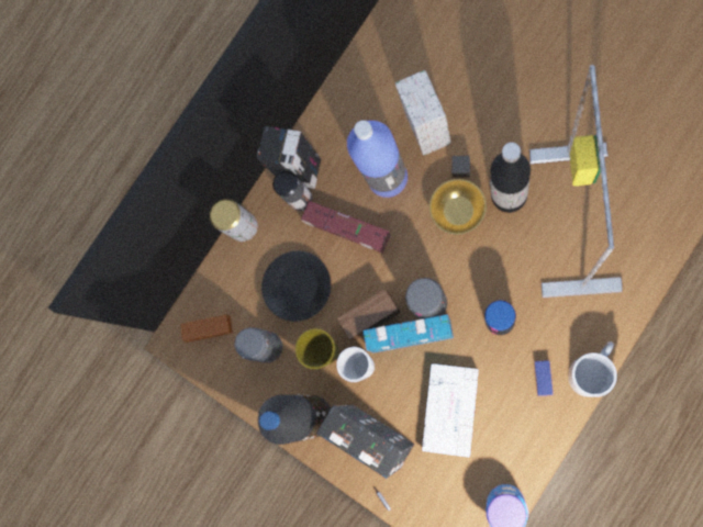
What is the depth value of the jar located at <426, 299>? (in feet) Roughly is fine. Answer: 5
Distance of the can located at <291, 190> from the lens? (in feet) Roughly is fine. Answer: 5
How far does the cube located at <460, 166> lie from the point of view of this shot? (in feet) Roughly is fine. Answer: 5
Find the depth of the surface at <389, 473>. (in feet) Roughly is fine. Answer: 5
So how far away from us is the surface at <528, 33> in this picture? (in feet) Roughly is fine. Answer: 5
